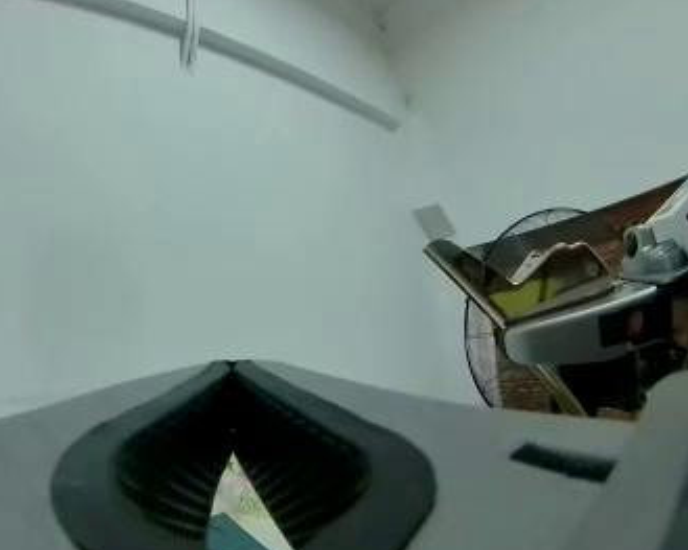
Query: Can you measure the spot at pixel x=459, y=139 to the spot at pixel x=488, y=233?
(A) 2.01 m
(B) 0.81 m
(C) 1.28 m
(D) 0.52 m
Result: D
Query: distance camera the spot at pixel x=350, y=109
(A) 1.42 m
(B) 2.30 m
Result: A
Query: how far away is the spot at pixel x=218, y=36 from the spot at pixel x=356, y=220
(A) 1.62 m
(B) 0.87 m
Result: B
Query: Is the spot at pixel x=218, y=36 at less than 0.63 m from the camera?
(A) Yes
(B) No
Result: B
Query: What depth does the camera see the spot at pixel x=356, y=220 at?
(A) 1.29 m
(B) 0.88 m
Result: A
